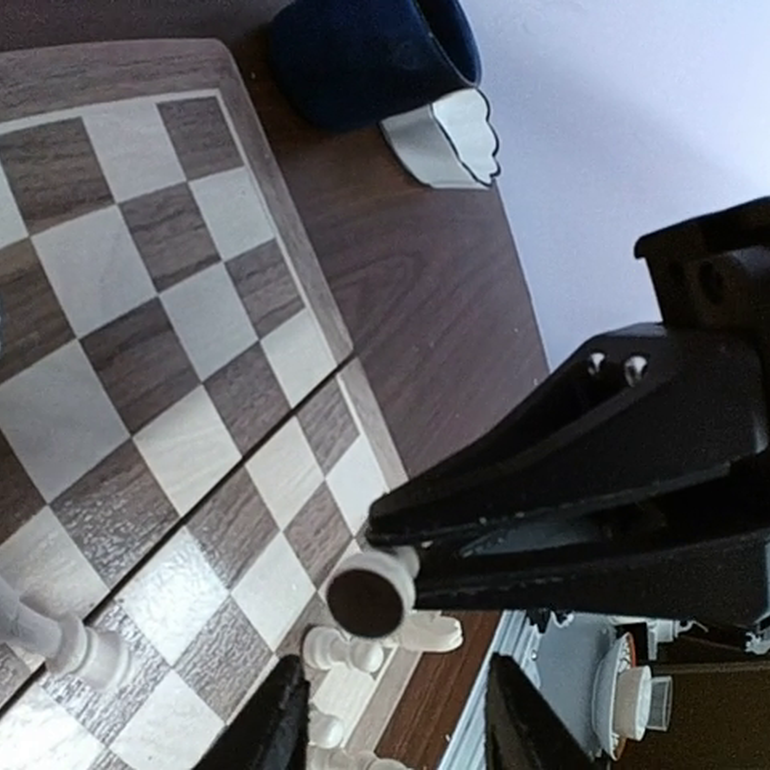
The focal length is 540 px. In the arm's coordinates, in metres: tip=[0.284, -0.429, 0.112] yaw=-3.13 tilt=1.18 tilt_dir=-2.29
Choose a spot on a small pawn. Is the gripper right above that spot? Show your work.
Small pawn: pixel (331, 648)
Going straight down, the gripper lands at: (166, 636)
Offset right in the image ≈ 0.063 m
Offset up in the image ≈ -0.007 m
Image right, in the arm's axes = (cos(yaw), sin(yaw)) = (cos(-3.13), sin(-3.13)) = (-1.000, -0.012)
Image up, in the arm's axes = (-sin(yaw), cos(yaw)) = (0.012, -1.000)
Move = offset right × image right + offset up × image up = 0.063 × (-1.000, -0.012) + (-0.007) × (0.012, -1.000) = (-0.063, 0.006) m
Target = tip + move = (0.284, -0.429) + (-0.063, 0.006) = (0.221, -0.423) m
Distance to move = √((-0.063)² + 0.006²) = 0.063 m
Lined up (within 0.02 m)? 0.063 ≥ 0.02, so no
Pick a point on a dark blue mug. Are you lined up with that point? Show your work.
Dark blue mug: pixel (355, 63)
Going straight down, the gripper lands at: (166, 636)
Offset right in the image ≈ 0.033 m
Offset up in the image ≈ 0.239 m
Image right, in the arm's axes = (cos(yaw), sin(yaw)) = (cos(-3.13), sin(-3.13)) = (-1.000, -0.012)
Image up, in the arm's axes = (-sin(yaw), cos(yaw)) = (0.012, -1.000)
Move = offset right × image right + offset up × image up = 0.033 × (-1.000, -0.012) + 0.239 × (0.012, -1.000) = (-0.030, -0.239) m
Target = tip + move = (0.284, -0.429) + (-0.030, -0.239) = (0.254, -0.668) m
Distance to move = √((-0.030)² + (-0.239)²) = 0.241 m
Lined up (within 0.02 m)? 0.241 ≥ 0.02, so no
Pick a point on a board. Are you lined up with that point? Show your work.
Board: pixel (180, 453)
Going straight down, the gripper lands at: (166, 636)
Offset right in the image ≈ 0.000 m
Offset up in the image ≈ 0.052 m
Image right, in the arm's axes = (cos(yaw), sin(yaw)) = (cos(-3.13), sin(-3.13)) = (-1.000, -0.012)
Image up, in the arm's axes = (-sin(yaw), cos(yaw)) = (0.012, -1.000)
Move = offset right × image right + offset up × image up = 0.000 × (-1.000, -0.012) + 0.052 × (0.012, -1.000) = (0.001, -0.052) m
Target = tip + move = (0.284, -0.429) + (0.001, -0.052) = (0.285, -0.481) m
Distance to move = √(0.001² + (-0.052)²) = 0.052 m
Lined up (within 0.02 m)? 0.052 ≥ 0.02, so no
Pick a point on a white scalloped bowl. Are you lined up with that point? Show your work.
White scalloped bowl: pixel (445, 140)
Going straight down, the gripper lands at: (166, 636)
Offset right in the image ≈ 0.130 m
Offset up in the image ≈ 0.273 m
Image right, in the arm's axes = (cos(yaw), sin(yaw)) = (cos(-3.13), sin(-3.13)) = (-1.000, -0.012)
Image up, in the arm's axes = (-sin(yaw), cos(yaw)) = (0.012, -1.000)
Move = offset right × image right + offset up × image up = 0.130 × (-1.000, -0.012) + 0.273 × (0.012, -1.000) = (-0.127, -0.275) m
Target = tip + move = (0.284, -0.429) + (-0.127, -0.275) = (0.157, -0.704) m
Distance to move = √((-0.127)² + (-0.275)²) = 0.303 m
Lined up (within 0.02 m)? 0.303 ≥ 0.02, so no
